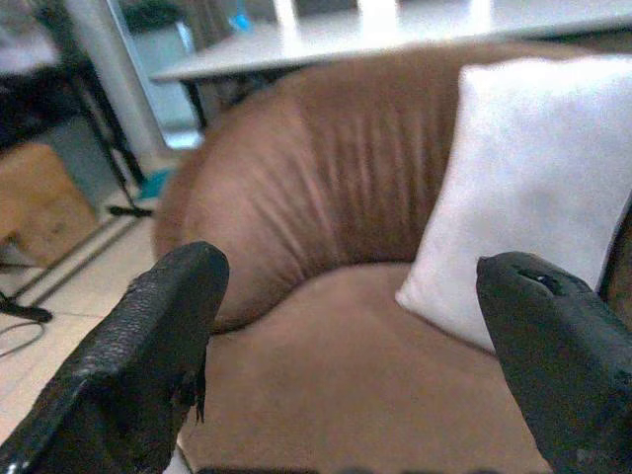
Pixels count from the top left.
[INFO] point 527,415 camera range: 3 inches.
[INFO] direct distance point 527,415–point 319,233: 27 inches.
[INFO] deeper of point 193,215 and point 538,406: Point 193,215.
[INFO] distance camera to point 319,233: 30 inches.
